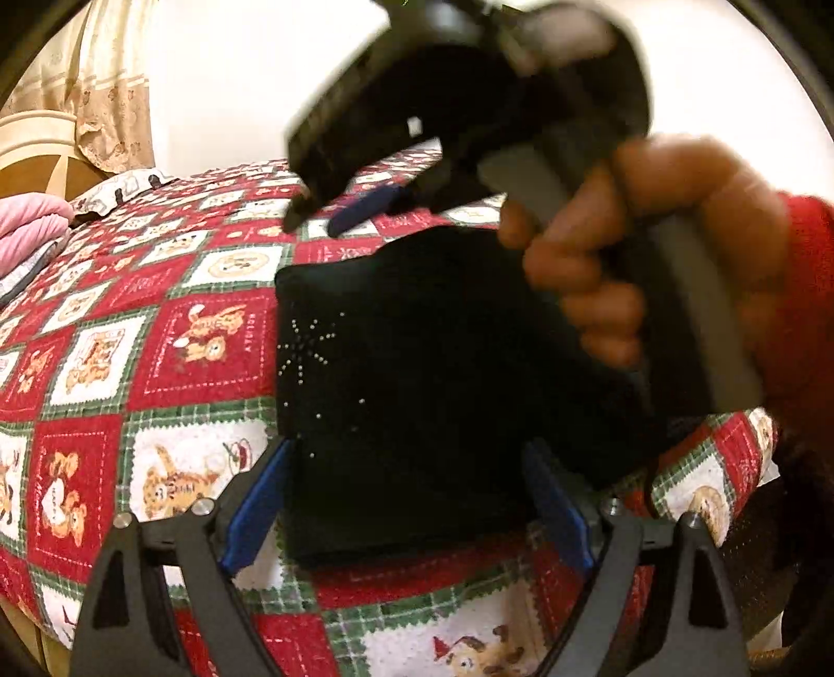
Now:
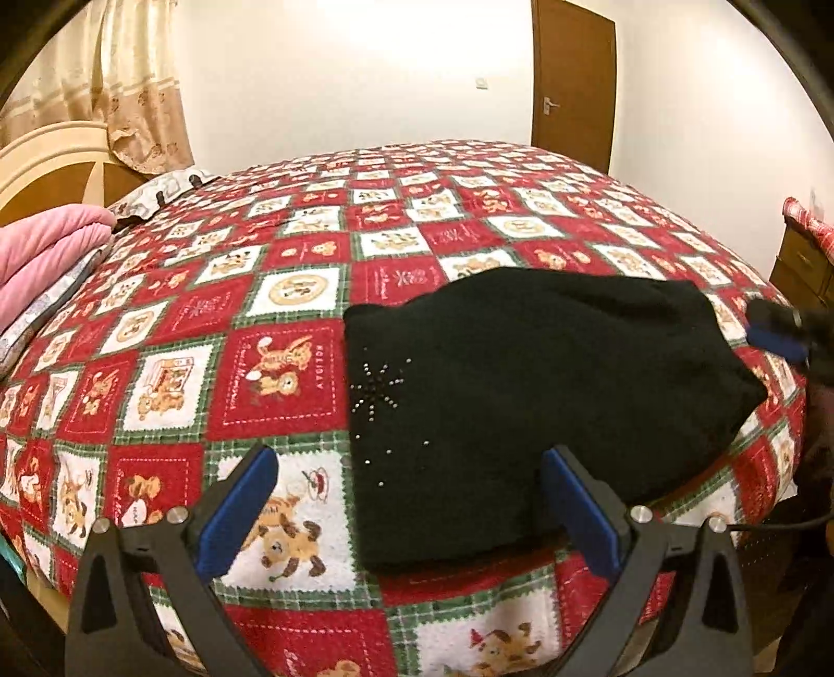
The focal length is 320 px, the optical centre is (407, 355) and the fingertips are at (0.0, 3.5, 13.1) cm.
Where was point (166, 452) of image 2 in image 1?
[86, 425]
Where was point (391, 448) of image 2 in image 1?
[319, 408]
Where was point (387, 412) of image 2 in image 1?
[317, 372]
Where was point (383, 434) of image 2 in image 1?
[313, 398]
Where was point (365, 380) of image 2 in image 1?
[293, 338]
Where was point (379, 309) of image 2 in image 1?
[313, 267]
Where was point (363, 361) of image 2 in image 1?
[291, 317]
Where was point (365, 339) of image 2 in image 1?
[296, 296]
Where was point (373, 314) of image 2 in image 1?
[306, 272]
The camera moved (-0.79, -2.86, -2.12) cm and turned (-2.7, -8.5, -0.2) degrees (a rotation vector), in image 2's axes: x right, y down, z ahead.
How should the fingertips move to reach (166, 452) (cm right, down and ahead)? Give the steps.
Match in image 1: (86, 425)
Lens distortion: significant, but it mostly cancels in the depth
Without the rotation = (86, 425) rotated by (2.7, 8.5, 0.2) degrees = (171, 401)
Parallax in y = 401 - 452 = -51 px
Pixels from centre = 401 - 355 = 46 px
Depth = (focal length * move down - pixels from centre * move ahead) / parallax = (320 * (-2.86) - 46 * (-2.12)) / (-51) = (-915.2 - (-97.52)) / (-51) = -817.68 / (-51) = 16.0 cm
Right of the camera: about -16.1 cm
Down from the camera: about 6.5 cm
From the fingertips = (right, down, depth) - fingertips = (-16.1, 6.5, 16.0) - (0.0, 3.5, 13.1) = (-16.1, 3.0, 2.9) cm
Between the fingers? no
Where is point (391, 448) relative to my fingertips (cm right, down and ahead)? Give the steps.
Match in image 1: (319, 408)
Lens distortion: small
Without the rotation = (319, 408) rotated by (2.7, 8.5, 0.2) degrees = (369, 391)
Parallax in y = 391 - 448 = -57 px
Pixels from centre = 391 - 355 = 36 px
Depth = (focal length * move down - pixels from centre * move ahead) / parallax = (320 * (-2.86) - 36 * (-2.12)) / (-57) = (-915.2 - (-76.32)) / (-57) = -838.88 / (-57) = 14.7 cm
Right of the camera = (x - centre x) * depth / focal length = (391 - 407) * 14.7 / 320 = -0.7 cm
Down from the camera = (y - centre y) * depth / focal length = (448 - 355) * 14.7 / 320 = 4.3 cm
From the fingertips = (right, down, depth) - fingertips = (-0.7, 4.3, 14.7) - (0.0, 3.5, 13.1) = (-0.7, 0.8, 1.6) cm
Between the fingers? maybe
